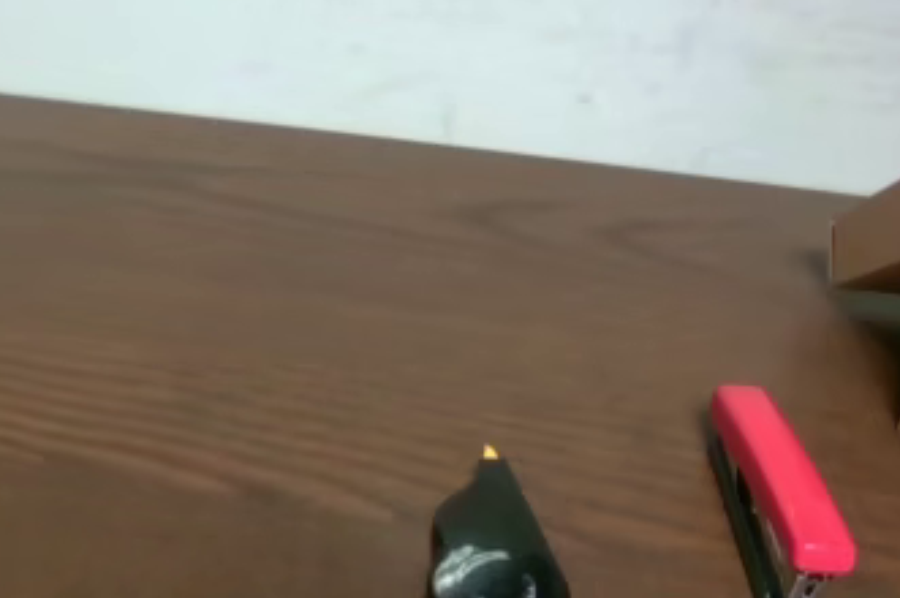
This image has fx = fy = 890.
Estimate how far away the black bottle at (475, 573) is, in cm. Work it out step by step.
Real size ≈ 4.2 cm
Edges: (429, 596), (544, 541)
Size in the image = √((544 − 429)² + (596 − 541)²) = 127 px
Depth = focal length × real size ÷ size in the image = 890 × 4.2 ÷ 127 = 29.4 cm
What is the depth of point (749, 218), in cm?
55.2
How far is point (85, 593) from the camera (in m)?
0.293
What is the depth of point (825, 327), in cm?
45.4
